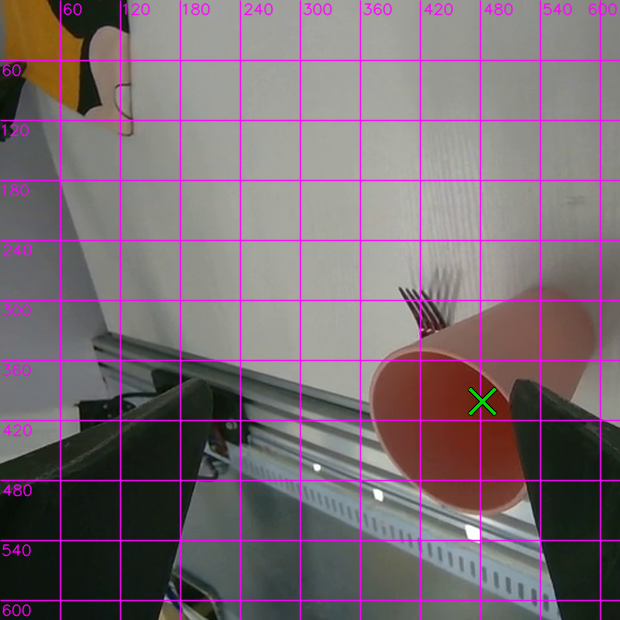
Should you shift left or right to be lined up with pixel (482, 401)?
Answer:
right
